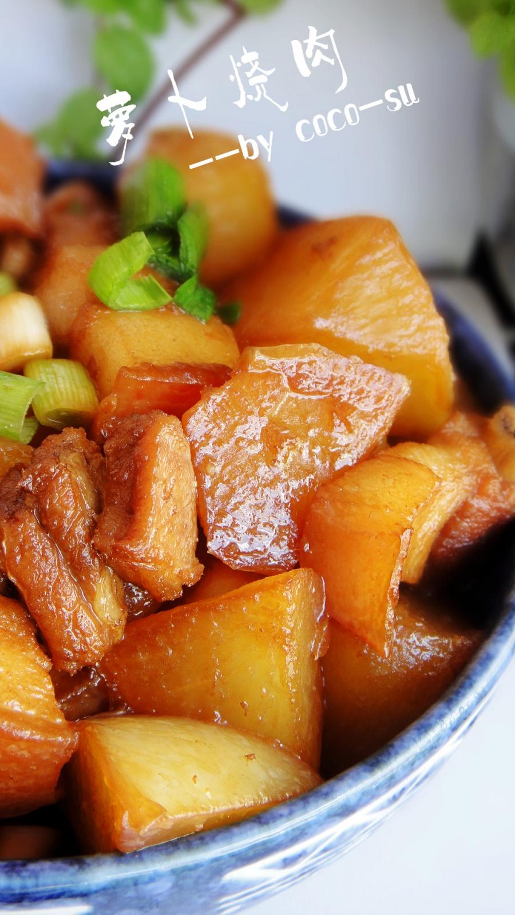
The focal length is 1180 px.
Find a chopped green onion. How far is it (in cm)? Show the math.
Pixel: (123, 279)
Edge pixels: (113, 245), (141, 310)
Size in pixels = √((141 - 113)² + (310 - 245)²) = 71 px
Physical size ≈ 1.3 cm
Distance = focal length × physical size / size in pixels = 1180 × 1.3 / 71 = 21.6 cm
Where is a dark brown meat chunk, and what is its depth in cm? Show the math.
Pixel: (149, 505)
Edge pixels: (142, 416), (157, 599)
Size in pixels = √((157 - 142)² + (599 - 416)²) = 184 px
Physical size ≈ 2.9 cm
Distance = focal length × physical size / size in pixels = 1180 × 2.9 / 184 = 18.6 cm
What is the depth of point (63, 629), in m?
0.18
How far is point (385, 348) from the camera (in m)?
0.22
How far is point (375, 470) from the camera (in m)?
0.20
